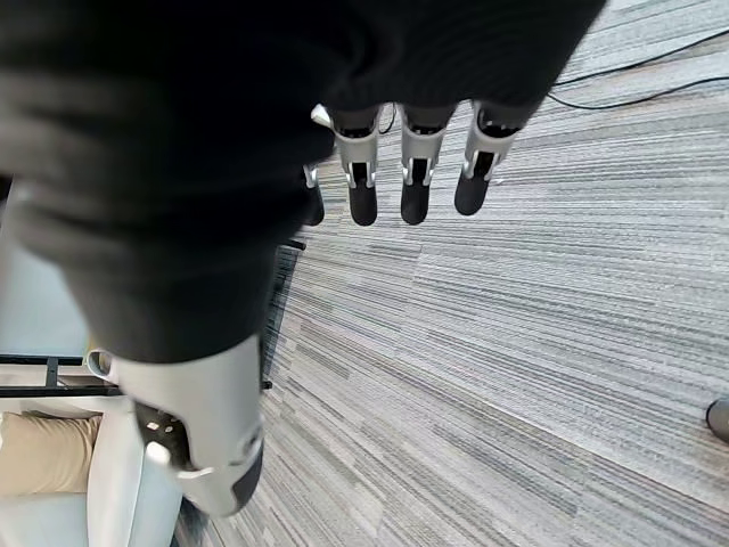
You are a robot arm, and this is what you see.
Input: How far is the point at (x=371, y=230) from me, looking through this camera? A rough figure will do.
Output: ~100 centimeters.
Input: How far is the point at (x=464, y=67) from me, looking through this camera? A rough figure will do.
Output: ~6 centimeters.
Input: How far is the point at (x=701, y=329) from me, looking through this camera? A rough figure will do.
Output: ~47 centimeters.
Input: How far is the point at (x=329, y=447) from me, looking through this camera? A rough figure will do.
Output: ~98 centimeters.
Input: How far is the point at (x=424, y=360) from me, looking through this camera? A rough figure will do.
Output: ~80 centimeters.
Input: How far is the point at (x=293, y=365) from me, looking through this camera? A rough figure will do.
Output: ~118 centimeters.
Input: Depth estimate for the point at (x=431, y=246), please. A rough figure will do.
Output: ~84 centimeters.
